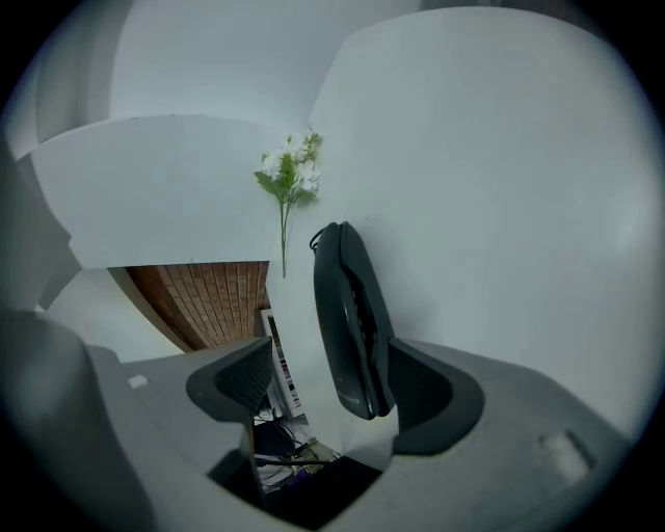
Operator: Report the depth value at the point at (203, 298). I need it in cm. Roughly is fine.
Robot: Around 71 cm.
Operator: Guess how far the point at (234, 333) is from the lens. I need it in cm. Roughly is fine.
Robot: Looks like 114 cm.
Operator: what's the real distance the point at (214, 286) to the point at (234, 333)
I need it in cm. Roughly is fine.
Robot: Estimated: 69 cm.
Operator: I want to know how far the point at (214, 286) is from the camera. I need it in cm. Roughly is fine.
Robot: Maybe 69 cm.
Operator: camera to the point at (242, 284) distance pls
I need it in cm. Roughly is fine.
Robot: Depth: 78 cm.
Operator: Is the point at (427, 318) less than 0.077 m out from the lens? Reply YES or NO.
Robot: NO.
